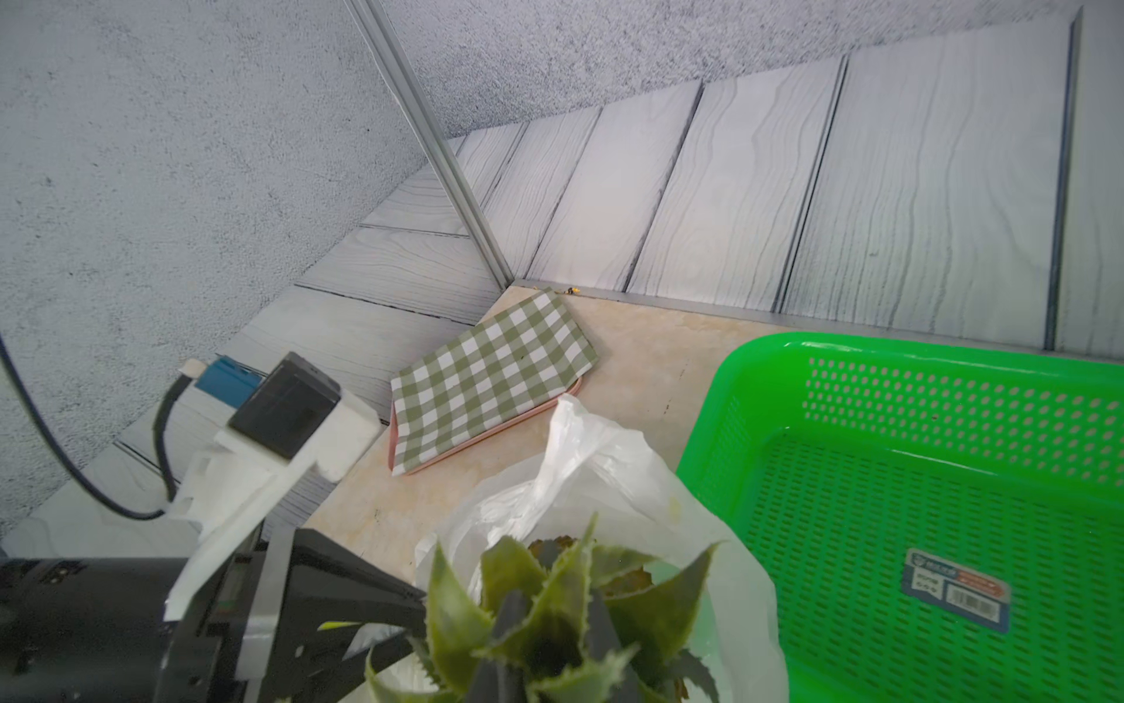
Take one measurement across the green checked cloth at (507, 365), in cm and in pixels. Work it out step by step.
Actual size: about 30.7 cm
Edge pixels: (397, 423), (579, 328)
Size in pixels = sqrt((579 - 397)^2 + (423 - 328)^2) = 205 px
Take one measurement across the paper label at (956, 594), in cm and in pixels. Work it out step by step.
Actual size: about 3.3 cm
Edge pixels: (950, 611), (966, 567)
Size in pixels = sqrt((966 - 950)^2 + (611 - 567)^2) = 47 px
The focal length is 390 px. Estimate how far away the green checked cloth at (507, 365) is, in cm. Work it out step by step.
Distance from the camera = focal length * actual size / size in pixels = 390 * 30.7 / 205 = 58.4 cm
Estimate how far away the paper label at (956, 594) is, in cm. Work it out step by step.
Distance from the camera = focal length * actual size / size in pixels = 390 * 3.3 / 47 = 27.4 cm
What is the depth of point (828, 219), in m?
0.404
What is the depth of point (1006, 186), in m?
0.317
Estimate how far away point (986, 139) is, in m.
0.309
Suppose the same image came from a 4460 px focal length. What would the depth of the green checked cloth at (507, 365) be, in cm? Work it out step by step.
Distance from the camera = focal length * actual size / size in pixels = 4460 * 30.7 / 205 = 667.9 cm
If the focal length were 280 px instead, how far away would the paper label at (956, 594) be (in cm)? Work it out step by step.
Distance from the camera = focal length * actual size / size in pixels = 280 * 3.3 / 47 = 19.7 cm
